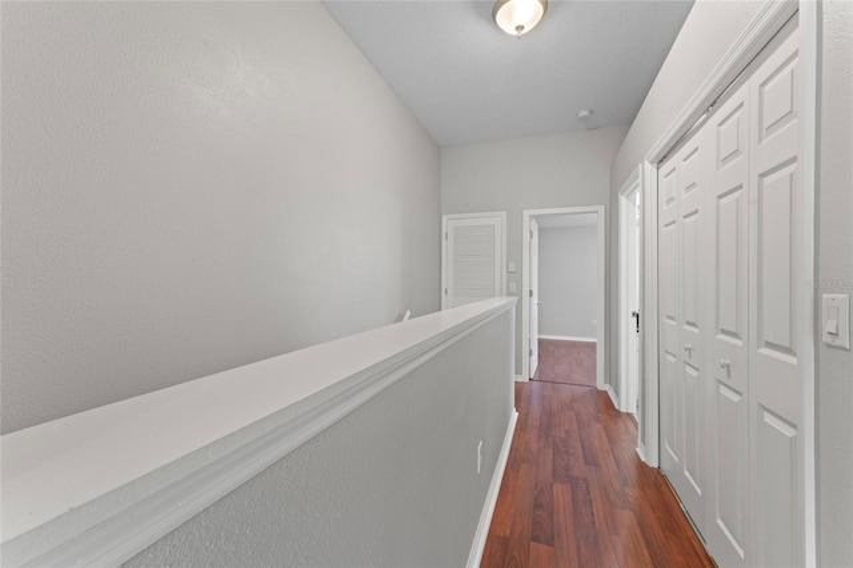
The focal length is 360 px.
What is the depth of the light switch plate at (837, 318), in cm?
83.4
